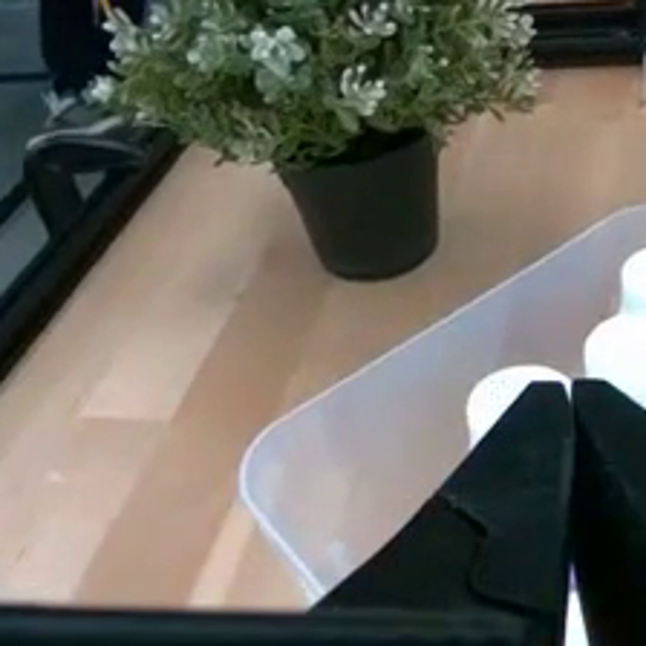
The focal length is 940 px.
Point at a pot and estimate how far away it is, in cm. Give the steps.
Location: (364, 194)
Edges: (310, 233), (438, 186)
Apparent span = √((438 − 310)² + (233 − 186)²) = 136 px
True span ≈ 6.6 cm
Depth = focal length × true span / apparent span = 940 × 6.6 / 136 = 45.6 cm
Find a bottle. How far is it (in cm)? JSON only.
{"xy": [638, 350], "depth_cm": 30.8}
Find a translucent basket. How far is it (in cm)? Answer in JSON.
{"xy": [350, 459], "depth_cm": 32.1}
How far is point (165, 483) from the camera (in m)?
0.383
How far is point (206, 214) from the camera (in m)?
0.549
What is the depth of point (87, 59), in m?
2.303
